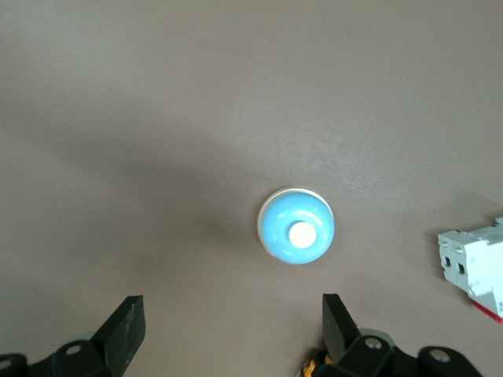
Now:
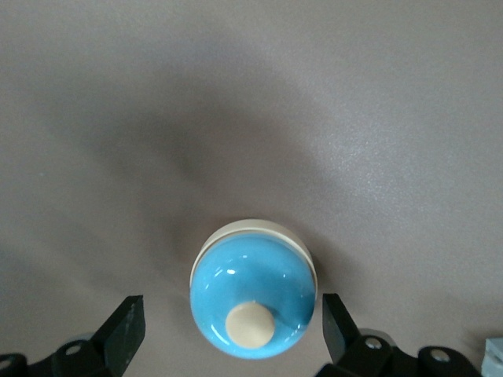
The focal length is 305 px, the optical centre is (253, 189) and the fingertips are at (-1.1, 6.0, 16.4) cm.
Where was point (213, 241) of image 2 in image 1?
[268, 202]
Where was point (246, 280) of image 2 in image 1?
[295, 214]
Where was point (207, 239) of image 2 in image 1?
[262, 205]
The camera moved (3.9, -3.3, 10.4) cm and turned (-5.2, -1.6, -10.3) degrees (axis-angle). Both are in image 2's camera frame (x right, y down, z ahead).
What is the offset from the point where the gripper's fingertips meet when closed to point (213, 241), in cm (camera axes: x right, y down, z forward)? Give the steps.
In image 1: (268, 202)
Lens distortion: small
With the camera's turn undone = (268, 202) rotated by (5.2, 1.6, 10.3) degrees = (276, 178)
Parallax in x = 276 - 213 = 63 px
Pixels from centre = 276 - 253 = 23 px
Depth = (focal length * move right - pixels from centre * move ahead) / parallax = (305 * 3.9 - 23 * 10.4) / 63 = (1189.5 - 239.2) / 63 = 950.3 / 63 = 15.1 cm
Right of the camera = (x - centre x) * depth / focal length = (213 - 253) * 15.1 / 305 = -2.0 cm
Down from the camera = (y - centre y) * depth / focal length = (241 - 189) * 15.1 / 305 = 2.6 cm
From the fingertips = (right, down, depth) - fingertips = (-2.0, 2.6, 15.1) - (-1.1, 6.0, 16.4) = (-0.9, -3.4, -1.3) cm
Would the fingertips close on that exact spot? no
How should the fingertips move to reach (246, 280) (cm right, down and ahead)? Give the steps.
In image 1: (295, 214)
Lens distortion: small
With the camera's turn undone = (295, 214) rotated by (5.2, 1.6, 10.3) degrees = (301, 194)
Parallax in y = 194 - 280 = -86 px
Pixels from centre = 194 - 189 = 5 px
Depth = (focal length * move down - pixels from centre * move ahead) / parallax = (305 * (-3.3) - 5 * 10.4) / (-86) = (-1006.5 - 52) / (-86) = -1058.5 / (-86) = 12.3 cm
Right of the camera = (x - centre x) * depth / focal length = (246 - 253) * 12.3 / 305 = -0.3 cm
Down from the camera = (y - centre y) * depth / focal length = (280 - 189) * 12.3 / 305 = 3.7 cm
From the fingertips = (right, down, depth) - fingertips = (-0.3, 3.7, 12.3) - (-1.1, 6.0, 16.4) = (0.8, -2.3, -4.1) cm
Would the fingertips close on that exact spot? no
